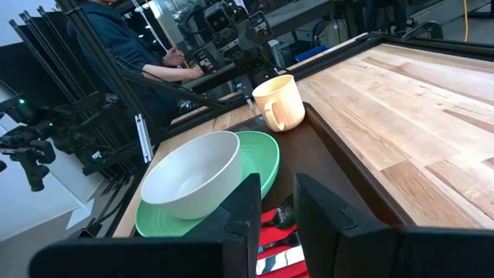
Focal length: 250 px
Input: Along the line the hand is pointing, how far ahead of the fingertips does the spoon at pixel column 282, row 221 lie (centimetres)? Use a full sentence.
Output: The forward distance from the fingertips along the gripper's axis to the spoon at pixel column 282, row 221 is 15 cm.
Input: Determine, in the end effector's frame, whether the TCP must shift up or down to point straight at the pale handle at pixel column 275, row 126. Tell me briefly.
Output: The gripper should go down.
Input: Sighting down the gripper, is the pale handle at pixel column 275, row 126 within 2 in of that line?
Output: no
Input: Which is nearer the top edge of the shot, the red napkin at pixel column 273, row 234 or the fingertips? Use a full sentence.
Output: The fingertips are nearer the top of the shot than the red napkin at pixel column 273, row 234.
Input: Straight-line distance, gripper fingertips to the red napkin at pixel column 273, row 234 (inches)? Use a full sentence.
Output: The Euclidean distance from the gripper fingertips to the red napkin at pixel column 273, row 234 is 8 in.
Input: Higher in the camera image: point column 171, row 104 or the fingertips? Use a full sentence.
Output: In the camera image, point column 171, row 104 appears higher than the fingertips.
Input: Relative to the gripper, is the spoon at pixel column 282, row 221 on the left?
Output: no
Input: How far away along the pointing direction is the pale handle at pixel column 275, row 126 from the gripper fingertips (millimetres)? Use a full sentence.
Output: Measured along the approach axis, the fingertips are short of the pale handle at pixel column 275, row 126 by 344 mm.
